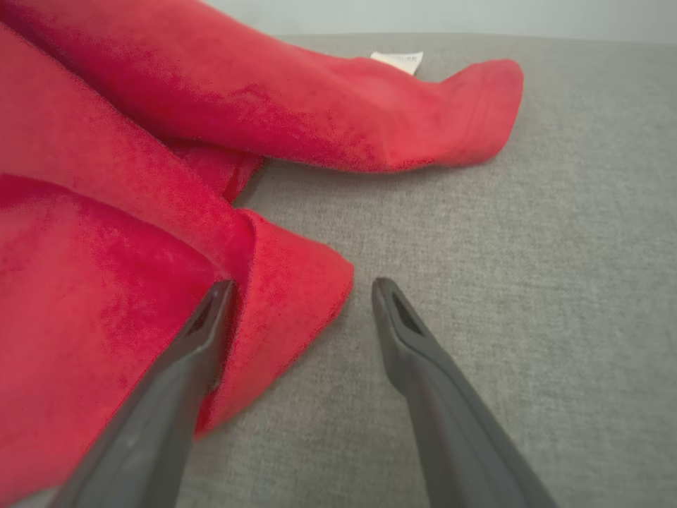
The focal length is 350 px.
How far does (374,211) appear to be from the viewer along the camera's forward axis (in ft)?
0.46

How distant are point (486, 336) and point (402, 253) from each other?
0.04 metres

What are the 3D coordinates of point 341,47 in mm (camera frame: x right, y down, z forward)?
(2, -147, 256)

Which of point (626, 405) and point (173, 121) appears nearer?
point (626, 405)

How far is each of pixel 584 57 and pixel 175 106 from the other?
24.5 centimetres

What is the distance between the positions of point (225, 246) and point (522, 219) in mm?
109

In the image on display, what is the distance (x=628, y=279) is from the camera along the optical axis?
117 mm

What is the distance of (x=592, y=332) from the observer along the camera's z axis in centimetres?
10.7

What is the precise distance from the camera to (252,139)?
0.424ft

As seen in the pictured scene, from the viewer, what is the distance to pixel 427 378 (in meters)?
0.07

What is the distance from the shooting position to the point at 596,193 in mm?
143

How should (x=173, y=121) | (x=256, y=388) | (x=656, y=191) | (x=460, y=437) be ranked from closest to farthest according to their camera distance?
(x=460, y=437) < (x=256, y=388) < (x=173, y=121) < (x=656, y=191)

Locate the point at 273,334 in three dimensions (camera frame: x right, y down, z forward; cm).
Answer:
(-1.8, 2.2, 9.4)

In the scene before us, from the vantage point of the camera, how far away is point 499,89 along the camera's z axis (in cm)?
16.8

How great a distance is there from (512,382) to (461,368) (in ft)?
0.05

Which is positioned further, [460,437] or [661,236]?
[661,236]

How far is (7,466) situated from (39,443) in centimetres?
1.1

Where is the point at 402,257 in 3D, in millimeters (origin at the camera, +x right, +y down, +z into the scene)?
(23, 1, 125)

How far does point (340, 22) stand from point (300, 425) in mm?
453

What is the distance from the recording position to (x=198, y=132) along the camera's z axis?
0.418ft

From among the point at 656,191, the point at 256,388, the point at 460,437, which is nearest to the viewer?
the point at 460,437

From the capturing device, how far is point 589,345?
0.10 m
